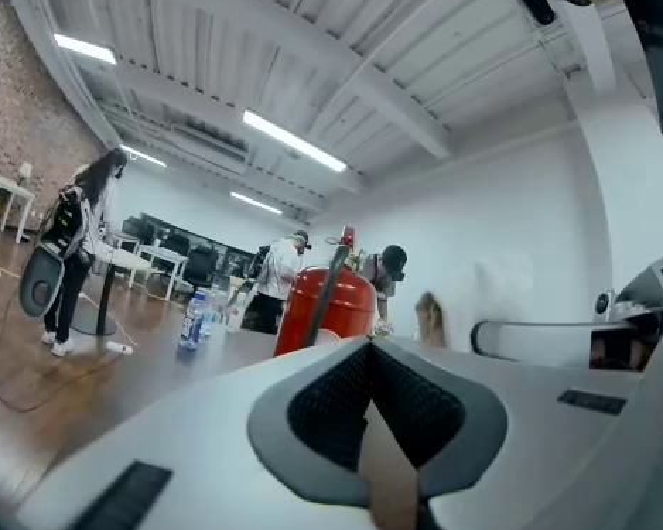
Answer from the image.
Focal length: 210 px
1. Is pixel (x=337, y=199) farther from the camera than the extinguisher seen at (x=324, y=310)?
Yep
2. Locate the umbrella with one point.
Not in the image
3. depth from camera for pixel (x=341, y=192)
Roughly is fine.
About 4.4 meters
